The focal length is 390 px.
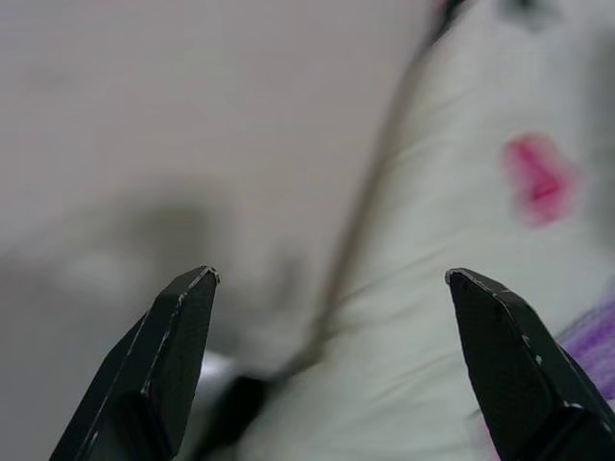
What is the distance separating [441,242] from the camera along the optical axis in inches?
9.72

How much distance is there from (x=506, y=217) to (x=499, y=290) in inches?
7.86

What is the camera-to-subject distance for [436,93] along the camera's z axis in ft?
0.851

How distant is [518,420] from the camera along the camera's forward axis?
0.075 m

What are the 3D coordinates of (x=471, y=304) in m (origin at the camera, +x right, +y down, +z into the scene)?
(0.041, 0.020, 0.098)

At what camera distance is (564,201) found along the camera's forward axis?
0.288 m

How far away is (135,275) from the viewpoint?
0.243 m

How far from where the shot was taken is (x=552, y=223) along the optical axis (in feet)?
0.919

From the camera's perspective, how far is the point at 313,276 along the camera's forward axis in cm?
28.0

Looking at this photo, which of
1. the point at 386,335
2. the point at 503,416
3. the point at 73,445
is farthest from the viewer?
the point at 386,335

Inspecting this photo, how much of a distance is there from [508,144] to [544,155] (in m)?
0.036

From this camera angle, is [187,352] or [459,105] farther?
[459,105]

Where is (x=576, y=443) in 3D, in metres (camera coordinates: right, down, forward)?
(0.045, 0.037, 0.066)

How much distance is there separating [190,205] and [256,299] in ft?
0.254

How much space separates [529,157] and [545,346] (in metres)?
0.248

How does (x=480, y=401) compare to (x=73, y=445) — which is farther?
(x=480, y=401)

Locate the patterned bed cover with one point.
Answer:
(413, 307)

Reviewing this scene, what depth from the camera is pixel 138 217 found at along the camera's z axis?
9.75 inches
